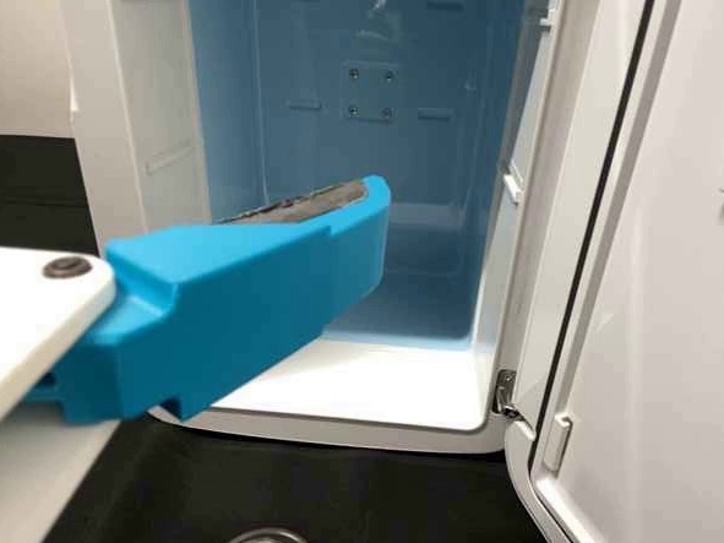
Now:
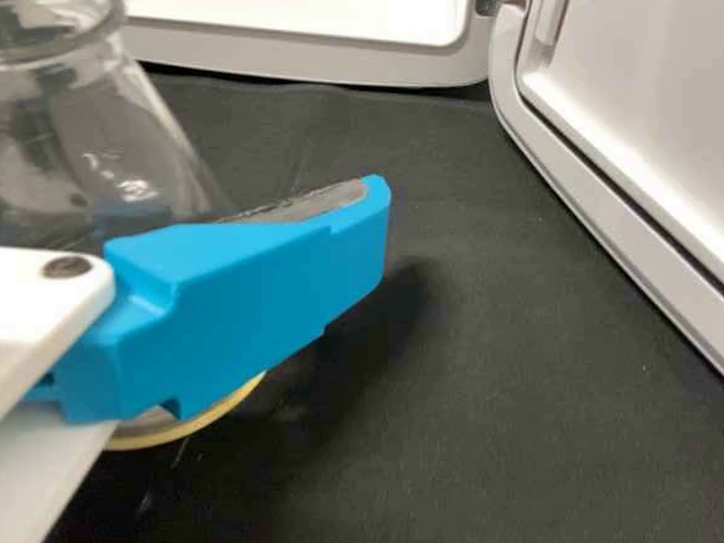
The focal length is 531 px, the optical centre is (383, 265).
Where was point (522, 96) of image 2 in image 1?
[537, 495]
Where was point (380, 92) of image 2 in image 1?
[418, 455]
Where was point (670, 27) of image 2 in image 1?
[644, 514]
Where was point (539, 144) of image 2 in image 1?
[555, 538]
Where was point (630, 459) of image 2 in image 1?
out of view
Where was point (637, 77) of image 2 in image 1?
[625, 532]
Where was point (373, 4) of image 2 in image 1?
[409, 379]
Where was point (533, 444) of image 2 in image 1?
out of view
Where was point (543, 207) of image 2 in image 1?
out of view
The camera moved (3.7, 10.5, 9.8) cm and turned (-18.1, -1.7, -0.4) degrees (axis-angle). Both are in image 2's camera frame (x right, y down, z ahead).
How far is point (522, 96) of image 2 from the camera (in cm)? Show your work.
Same point in image 1: (537, 495)
Lens distortion: small
With the camera's turn undone = (537, 495) rotated by (18.1, 1.7, 0.4) degrees = (540, 317)
Parallax in y = 317 - 96 = 221 px
Pixels from centre = 317 - 265 = 52 px
Depth = (focal length · move down - pixels from centre · move ahead) / parallax = (531 · 10.5 - 52 · 9.8) / 221 = (5575.5 - 509.6) / 221 = 5065.9 / 221 = 22.9 cm
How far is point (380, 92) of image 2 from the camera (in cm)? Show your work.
Same point in image 1: (418, 455)
Lens distortion: small
With the camera's turn undone = (418, 455) rotated by (18.1, 1.7, 0.4) degrees = (431, 280)
Parallax in y = 280 - 92 = 188 px
Pixels from centre = 280 - 265 = 15 px
Depth = (focal length · move down - pixels from centre · move ahead) / parallax = (531 · 10.5 - 15 · 9.8) / 188 = (5575.5 - 147) / 188 = 5428.5 / 188 = 28.9 cm
